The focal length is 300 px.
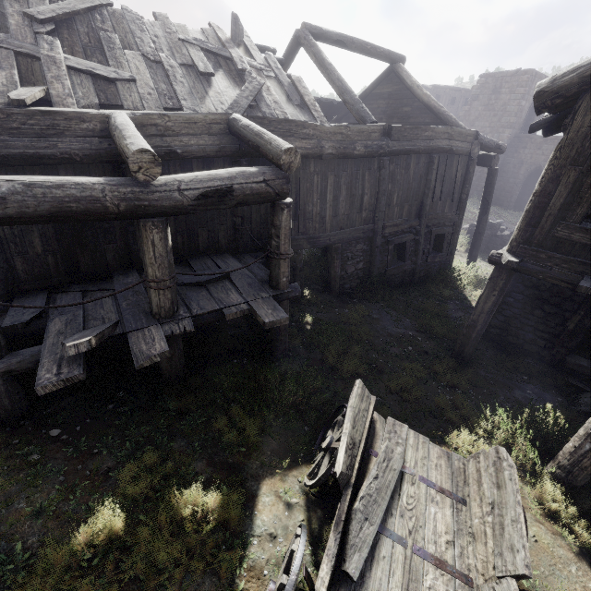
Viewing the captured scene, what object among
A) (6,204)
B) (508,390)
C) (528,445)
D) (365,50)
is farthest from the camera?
(365,50)

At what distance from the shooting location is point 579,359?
26.3 ft

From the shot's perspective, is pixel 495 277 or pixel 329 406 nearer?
pixel 329 406

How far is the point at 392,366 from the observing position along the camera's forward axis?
24.1 ft

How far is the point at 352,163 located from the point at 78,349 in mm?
7980

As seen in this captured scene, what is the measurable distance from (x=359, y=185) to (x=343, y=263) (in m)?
2.49

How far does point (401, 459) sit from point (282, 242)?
400cm

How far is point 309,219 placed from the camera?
853 centimetres

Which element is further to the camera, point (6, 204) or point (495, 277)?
point (495, 277)

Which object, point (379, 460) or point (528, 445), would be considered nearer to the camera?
point (379, 460)

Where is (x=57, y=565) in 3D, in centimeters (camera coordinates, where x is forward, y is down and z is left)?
(291, 266, 234)

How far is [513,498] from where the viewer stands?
3166mm

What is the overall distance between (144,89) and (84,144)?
2243 millimetres

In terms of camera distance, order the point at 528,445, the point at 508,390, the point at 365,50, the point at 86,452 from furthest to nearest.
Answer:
the point at 365,50, the point at 508,390, the point at 528,445, the point at 86,452

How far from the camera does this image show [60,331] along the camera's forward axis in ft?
15.1

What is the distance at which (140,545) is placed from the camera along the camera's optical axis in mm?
3115

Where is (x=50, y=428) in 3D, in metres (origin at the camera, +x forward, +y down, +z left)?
(4.37, 1.96, 3.62)

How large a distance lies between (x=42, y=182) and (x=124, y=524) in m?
4.10

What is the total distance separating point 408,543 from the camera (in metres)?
3.12

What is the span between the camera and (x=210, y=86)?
740 centimetres

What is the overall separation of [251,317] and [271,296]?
245 cm

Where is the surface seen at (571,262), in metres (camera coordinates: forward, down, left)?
(5.85, -0.65, -5.46)

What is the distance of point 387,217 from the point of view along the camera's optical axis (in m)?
10.1
